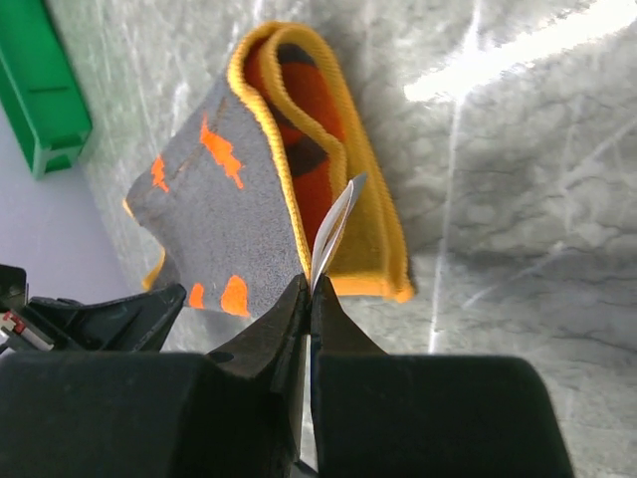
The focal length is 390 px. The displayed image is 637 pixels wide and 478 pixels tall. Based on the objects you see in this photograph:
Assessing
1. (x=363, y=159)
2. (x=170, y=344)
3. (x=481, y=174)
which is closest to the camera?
(x=481, y=174)

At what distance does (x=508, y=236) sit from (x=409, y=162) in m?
0.044

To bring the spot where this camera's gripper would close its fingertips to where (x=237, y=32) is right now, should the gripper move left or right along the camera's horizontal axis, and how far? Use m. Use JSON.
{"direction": "left", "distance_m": 0.040}

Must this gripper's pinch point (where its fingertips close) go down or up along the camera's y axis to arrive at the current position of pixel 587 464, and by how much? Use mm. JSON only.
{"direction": "down", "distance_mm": 59}

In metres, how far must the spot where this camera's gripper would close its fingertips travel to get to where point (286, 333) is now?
0.060

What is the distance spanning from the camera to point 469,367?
3.3 cm

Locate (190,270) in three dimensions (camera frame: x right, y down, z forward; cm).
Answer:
(-10.7, 2.6, 30.8)

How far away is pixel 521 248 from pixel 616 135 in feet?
0.136

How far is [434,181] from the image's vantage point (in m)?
0.141

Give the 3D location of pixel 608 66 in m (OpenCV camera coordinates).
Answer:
(0.068, -0.041, 0.093)

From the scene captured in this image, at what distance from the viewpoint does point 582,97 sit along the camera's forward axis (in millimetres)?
99

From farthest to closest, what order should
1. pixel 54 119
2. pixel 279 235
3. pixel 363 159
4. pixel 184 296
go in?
pixel 54 119 → pixel 184 296 → pixel 279 235 → pixel 363 159

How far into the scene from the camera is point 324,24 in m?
0.154

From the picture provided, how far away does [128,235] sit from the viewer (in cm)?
52.9

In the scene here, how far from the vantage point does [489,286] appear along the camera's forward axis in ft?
0.454

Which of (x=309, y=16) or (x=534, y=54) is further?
(x=309, y=16)

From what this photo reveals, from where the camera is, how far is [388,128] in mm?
148

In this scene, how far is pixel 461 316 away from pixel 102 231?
689 mm

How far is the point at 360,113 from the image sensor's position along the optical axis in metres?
0.156

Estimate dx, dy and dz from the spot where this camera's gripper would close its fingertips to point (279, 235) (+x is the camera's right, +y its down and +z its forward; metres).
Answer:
(-0.019, -0.019, 0.051)

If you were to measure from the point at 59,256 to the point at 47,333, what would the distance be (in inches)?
16.35

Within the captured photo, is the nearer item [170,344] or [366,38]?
[366,38]

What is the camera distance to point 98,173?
1.797 ft

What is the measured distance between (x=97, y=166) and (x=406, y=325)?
0.518 meters

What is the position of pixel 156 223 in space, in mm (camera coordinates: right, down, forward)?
(-143, -11, 329)

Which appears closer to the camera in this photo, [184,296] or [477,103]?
[477,103]
